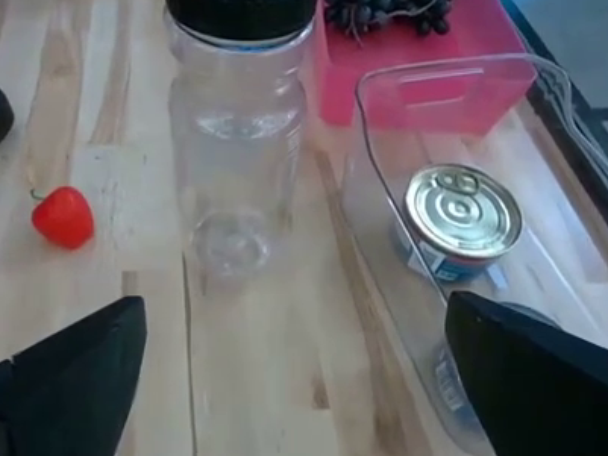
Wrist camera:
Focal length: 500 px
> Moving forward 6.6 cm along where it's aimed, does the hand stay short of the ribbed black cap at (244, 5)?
Yes.
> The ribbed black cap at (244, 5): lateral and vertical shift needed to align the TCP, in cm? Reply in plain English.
Adjust 1.7 cm left and 7.3 cm up.
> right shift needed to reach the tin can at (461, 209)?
Yes.
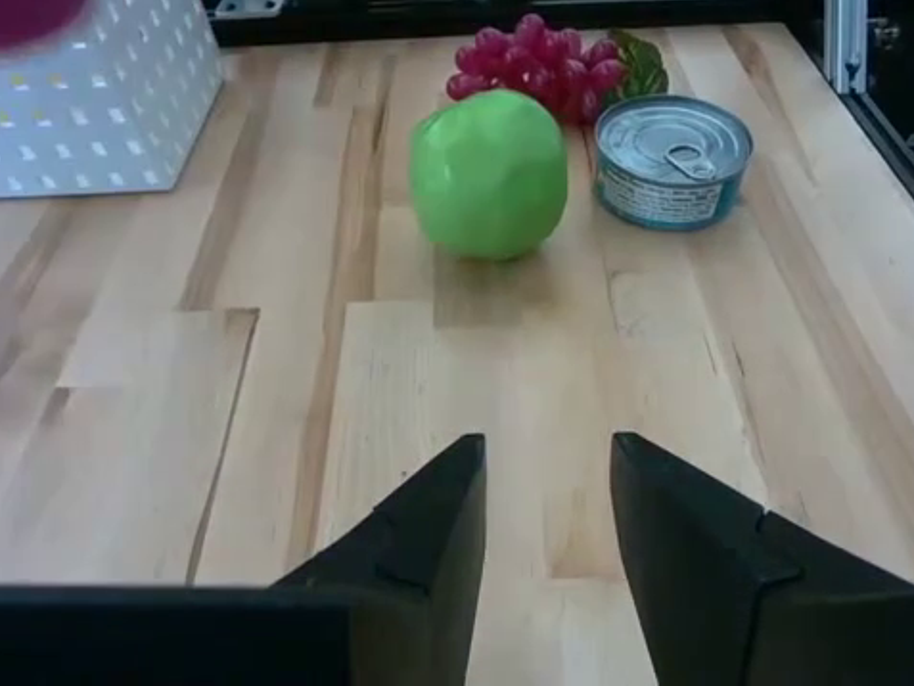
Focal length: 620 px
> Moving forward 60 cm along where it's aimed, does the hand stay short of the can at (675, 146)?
No.
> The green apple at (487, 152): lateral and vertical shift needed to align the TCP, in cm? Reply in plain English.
Adjust 1.5 cm left and 4.3 cm up.
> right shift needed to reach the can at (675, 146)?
Yes.
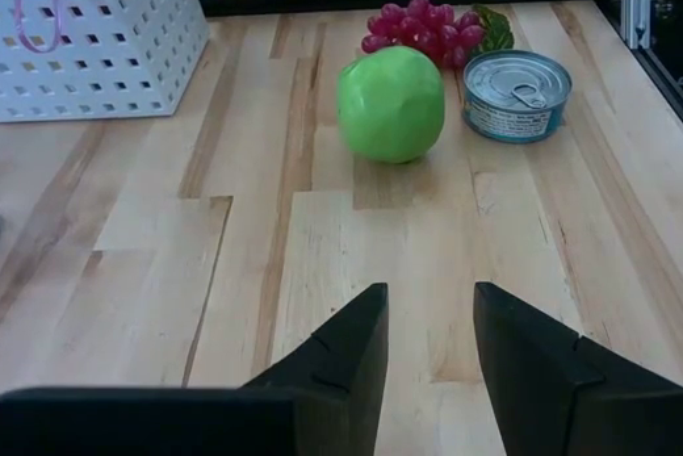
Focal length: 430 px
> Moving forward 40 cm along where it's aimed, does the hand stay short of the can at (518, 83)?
No.
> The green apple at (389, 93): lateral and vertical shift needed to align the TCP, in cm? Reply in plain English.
Adjust 1.5 cm left and 4.0 cm up.
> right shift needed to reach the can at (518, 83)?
Yes.
